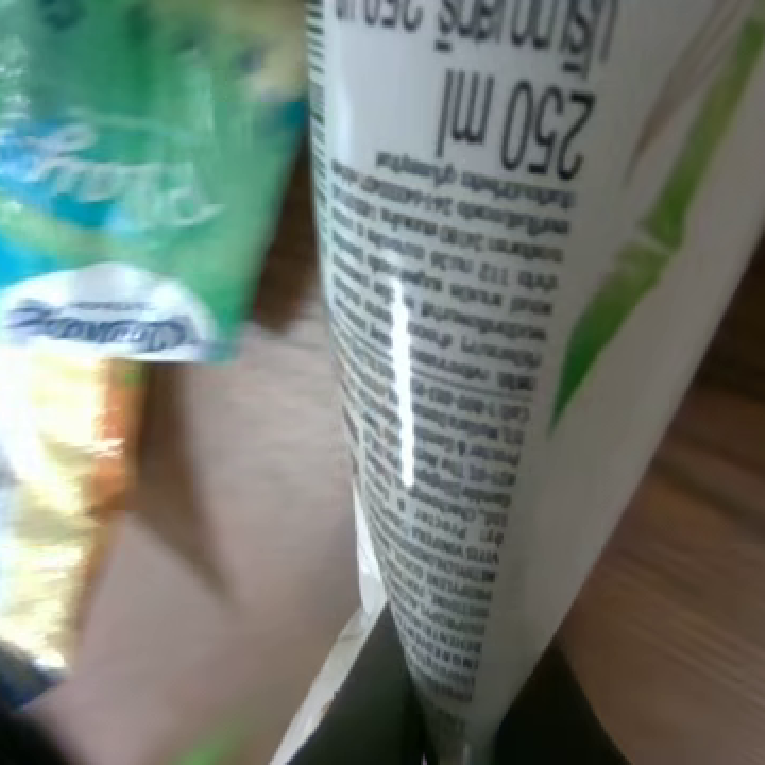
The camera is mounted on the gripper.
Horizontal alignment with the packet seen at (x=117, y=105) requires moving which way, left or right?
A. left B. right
A
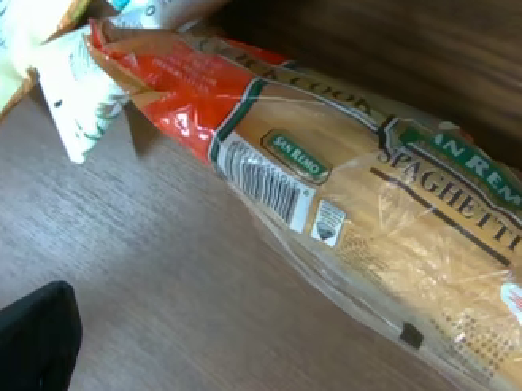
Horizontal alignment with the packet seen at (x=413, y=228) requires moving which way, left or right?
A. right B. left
A
